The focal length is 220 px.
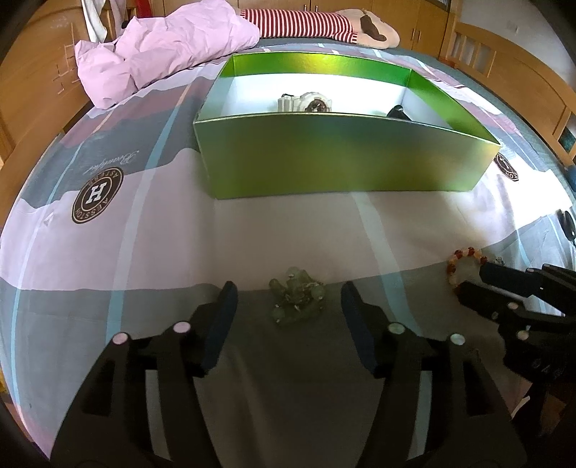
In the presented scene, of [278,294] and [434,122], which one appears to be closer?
[278,294]

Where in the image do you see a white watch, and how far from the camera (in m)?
[306,102], 0.206 m

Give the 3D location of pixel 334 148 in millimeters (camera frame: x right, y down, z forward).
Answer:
(32, -54, 142)

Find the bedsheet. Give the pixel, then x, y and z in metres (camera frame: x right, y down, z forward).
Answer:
(107, 252), at (-0.154, 0.020, 0.143)

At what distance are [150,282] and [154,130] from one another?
226 millimetres

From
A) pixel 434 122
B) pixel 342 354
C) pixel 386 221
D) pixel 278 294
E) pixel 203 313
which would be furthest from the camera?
pixel 434 122

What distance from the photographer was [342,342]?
0.381 feet

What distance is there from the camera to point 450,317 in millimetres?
120

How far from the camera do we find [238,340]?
0.379 ft

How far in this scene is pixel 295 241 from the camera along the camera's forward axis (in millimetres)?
154

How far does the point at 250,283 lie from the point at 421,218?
15.1cm

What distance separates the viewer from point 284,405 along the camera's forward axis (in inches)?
3.70

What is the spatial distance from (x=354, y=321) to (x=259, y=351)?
60 millimetres

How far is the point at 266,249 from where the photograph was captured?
0.151 meters

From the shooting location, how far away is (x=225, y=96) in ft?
0.671

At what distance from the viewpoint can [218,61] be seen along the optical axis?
44.2 centimetres

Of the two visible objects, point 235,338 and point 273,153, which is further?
point 273,153

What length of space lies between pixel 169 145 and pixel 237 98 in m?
0.119

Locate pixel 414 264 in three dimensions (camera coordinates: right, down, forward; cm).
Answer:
(9.4, 2.7, 14.5)
